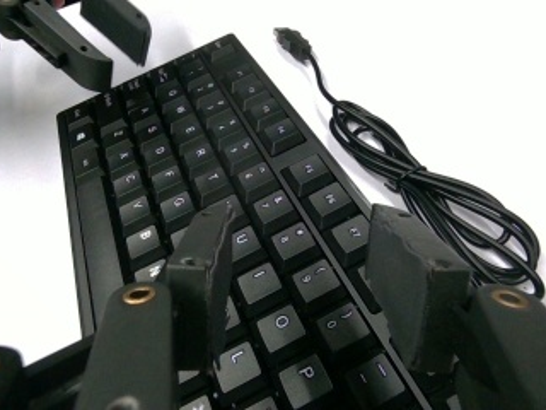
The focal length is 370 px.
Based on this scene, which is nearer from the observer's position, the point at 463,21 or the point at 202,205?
the point at 202,205

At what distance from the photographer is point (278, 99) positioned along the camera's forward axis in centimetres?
20.1

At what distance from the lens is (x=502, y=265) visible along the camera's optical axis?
149mm

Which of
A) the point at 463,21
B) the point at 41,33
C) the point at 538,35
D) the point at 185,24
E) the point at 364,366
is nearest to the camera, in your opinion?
the point at 364,366

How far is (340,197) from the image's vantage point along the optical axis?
0.504 feet

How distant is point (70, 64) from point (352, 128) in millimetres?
143

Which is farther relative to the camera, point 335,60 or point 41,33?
point 335,60

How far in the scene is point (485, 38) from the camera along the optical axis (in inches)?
9.11

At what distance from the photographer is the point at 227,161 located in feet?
0.587

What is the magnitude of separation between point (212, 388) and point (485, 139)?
0.170 metres

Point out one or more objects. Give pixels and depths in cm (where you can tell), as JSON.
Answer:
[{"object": "coiled cable", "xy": [417, 180]}, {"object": "keys", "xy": [278, 209], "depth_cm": 15.7}]

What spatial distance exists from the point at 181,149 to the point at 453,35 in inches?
7.35

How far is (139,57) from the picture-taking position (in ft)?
0.634

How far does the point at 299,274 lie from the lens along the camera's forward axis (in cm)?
13.9

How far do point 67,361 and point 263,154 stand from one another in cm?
13.3

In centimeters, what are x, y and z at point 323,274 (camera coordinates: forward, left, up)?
(13.7, -1.8, -2.5)

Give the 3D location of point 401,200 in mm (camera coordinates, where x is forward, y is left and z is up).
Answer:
(175, -60, 2)

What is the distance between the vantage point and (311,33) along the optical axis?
10.48 inches
